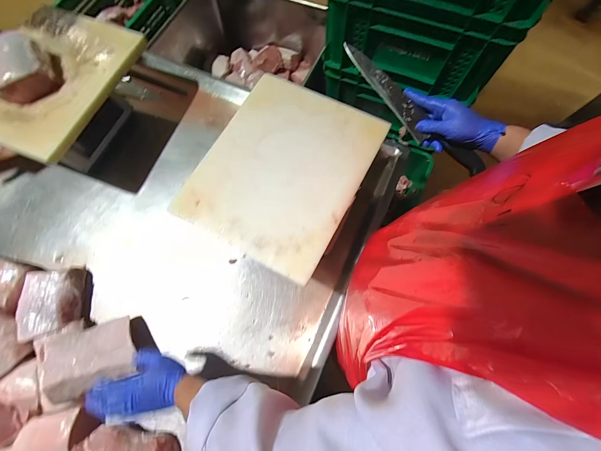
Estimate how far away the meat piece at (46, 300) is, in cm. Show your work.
Opposite edges: (32, 271), (32, 340)
Real size ≈ 15.8 cm
Size in the image = 340 − 271 = 69 px
Focal length ≈ 270 px
Depth = focal length × real size / size in the image = 270 × 15.8 / 69 = 61.8 cm
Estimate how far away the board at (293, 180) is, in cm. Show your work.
Opposite edges: (324, 95), (238, 250)
Real size ≈ 34.8 cm
Size in the image = √((324 − 238)² + (250 − 95)²) = 177 px
Depth = focal length × real size / size in the image = 270 × 34.8 / 177 = 53.1 cm
